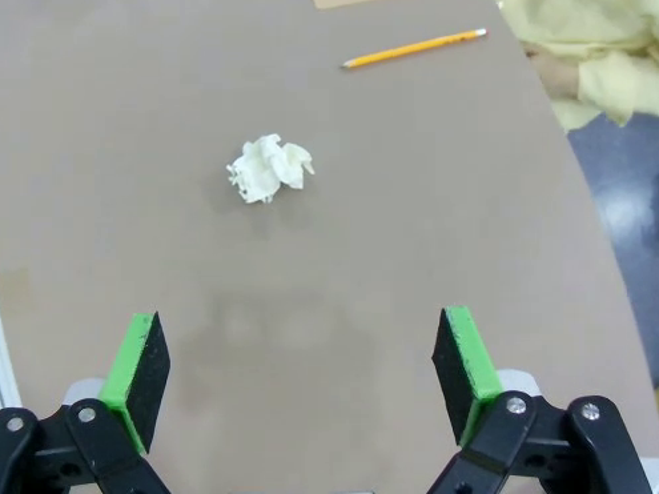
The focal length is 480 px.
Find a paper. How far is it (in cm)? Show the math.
Position in the image: (268, 164)
Edge pixels: (232, 183), (307, 151)
Apparent size = sqrt((307 - 232)^2 + (183 - 151)^2) = 82 px
Real size ≈ 7.0 cm
Depth = focal length * real size / apparent size = 480 * 7.0 / 82 = 41.0 cm
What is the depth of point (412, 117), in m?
0.461
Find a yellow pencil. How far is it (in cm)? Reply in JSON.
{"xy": [447, 40], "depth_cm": 48.8}
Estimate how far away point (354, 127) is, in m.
0.451
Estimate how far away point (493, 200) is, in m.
0.445
